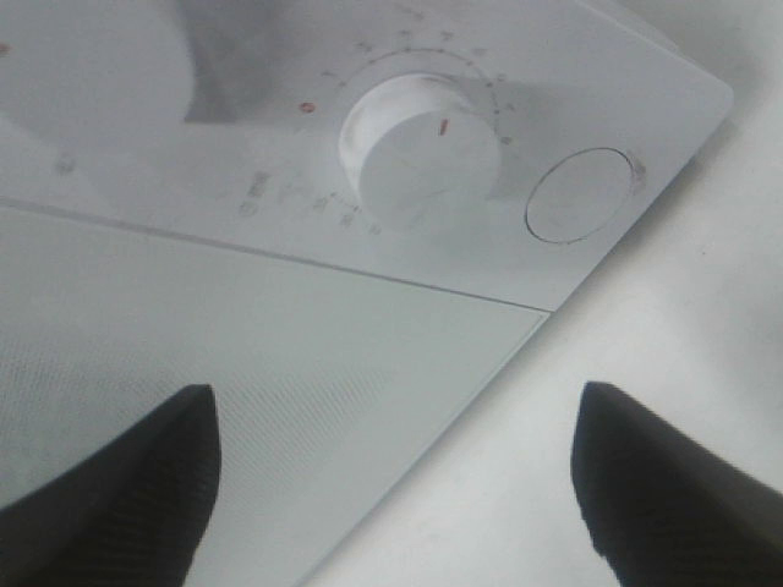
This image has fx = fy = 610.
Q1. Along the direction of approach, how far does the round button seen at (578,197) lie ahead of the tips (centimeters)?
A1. 7.9 cm

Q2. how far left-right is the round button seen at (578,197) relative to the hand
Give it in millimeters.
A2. 58 mm right

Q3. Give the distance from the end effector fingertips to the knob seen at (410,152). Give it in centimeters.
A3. 6.1 cm

